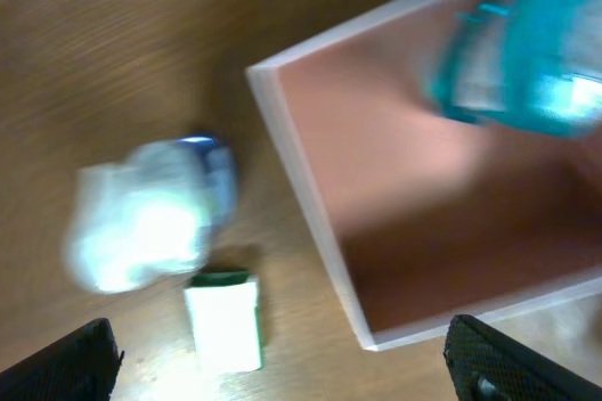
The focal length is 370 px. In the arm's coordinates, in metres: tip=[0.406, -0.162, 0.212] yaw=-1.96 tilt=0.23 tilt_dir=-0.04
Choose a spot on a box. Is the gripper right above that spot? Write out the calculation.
Box: pixel (479, 221)
Spot straight below the gripper: (307, 182)
Gap right in the image ~ 0.143 m
Gap up in the image ~ -0.029 m
Image right, in the arm's axes = (cos(yaw), sin(yaw)) = (cos(-1.96), sin(-1.96)) = (-0.379, -0.925)
Image up, in the arm's axes = (-sin(yaw), cos(yaw)) = (0.925, -0.379)
Move = gap right * image right + gap up * image up = 0.143 * (-0.379, -0.925) + (-0.029) * (0.925, -0.379) = (-0.081, -0.121) m
Target = tip + move = (0.406, -0.162) + (-0.081, -0.121) = (0.325, -0.283) m
Length of the move = sqrt((-0.081)**2 + (-0.121)**2) = 0.146 m
Lined up (within 0.02 m)? 0.146 >= 0.02, so no
